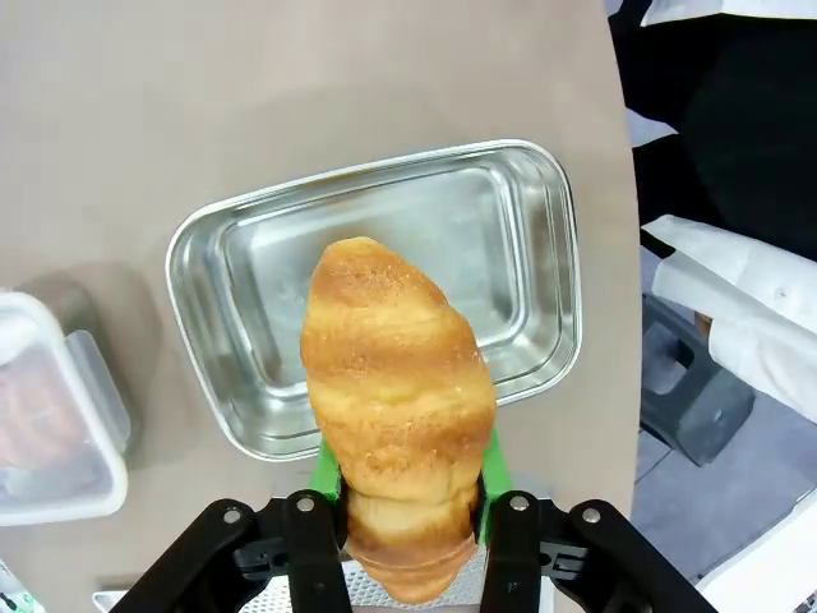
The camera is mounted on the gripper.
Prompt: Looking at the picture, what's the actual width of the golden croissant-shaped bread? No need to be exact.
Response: 0.05 m

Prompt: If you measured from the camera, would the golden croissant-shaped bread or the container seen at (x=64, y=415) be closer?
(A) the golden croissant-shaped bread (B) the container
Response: A

